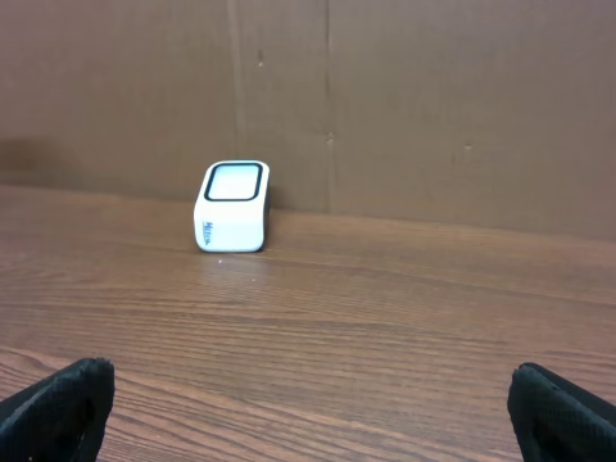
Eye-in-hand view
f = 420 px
the point at (x=574, y=407) camera range	7.2 cm
depth of the point at (x=26, y=198)	76.3 cm
d(the point at (x=315, y=303), the point at (x=467, y=354))	15.7 cm
